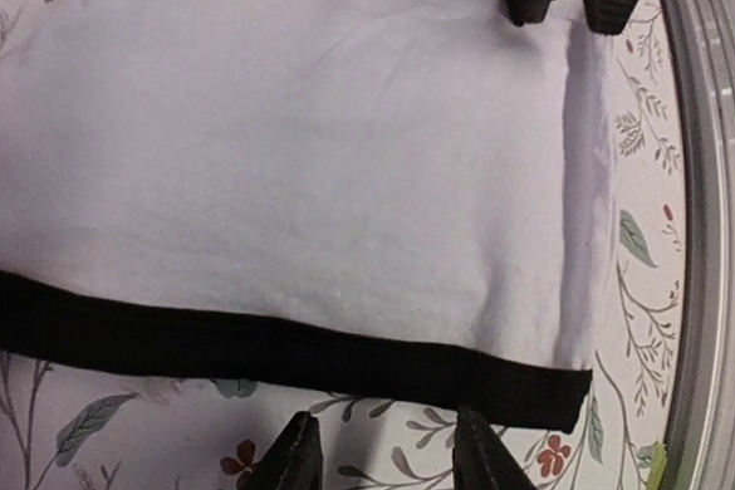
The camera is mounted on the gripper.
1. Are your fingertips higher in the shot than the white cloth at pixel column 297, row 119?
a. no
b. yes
a
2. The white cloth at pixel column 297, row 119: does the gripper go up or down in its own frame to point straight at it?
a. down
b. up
b
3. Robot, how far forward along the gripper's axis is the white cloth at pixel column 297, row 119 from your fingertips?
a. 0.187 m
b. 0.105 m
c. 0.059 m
c
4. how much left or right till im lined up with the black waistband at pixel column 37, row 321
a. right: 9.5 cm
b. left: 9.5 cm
b
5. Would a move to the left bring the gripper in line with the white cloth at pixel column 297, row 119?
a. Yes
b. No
a
